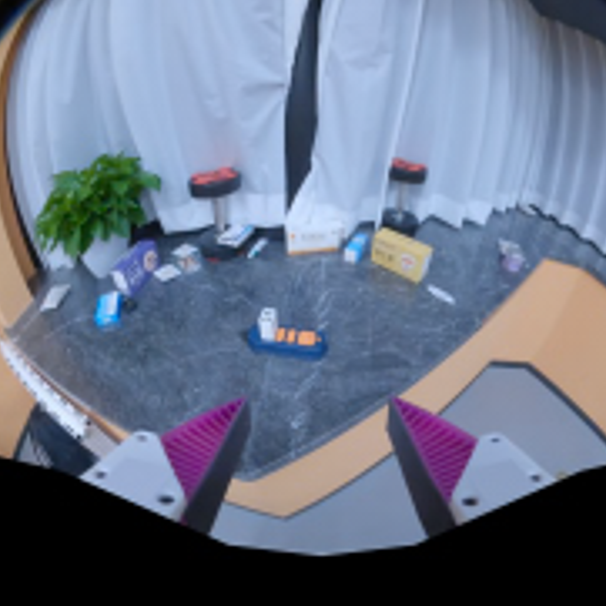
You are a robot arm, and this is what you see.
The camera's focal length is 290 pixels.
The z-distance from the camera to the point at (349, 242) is 99 cm.
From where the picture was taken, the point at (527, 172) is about 126 cm away.
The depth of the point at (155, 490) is 7 cm.
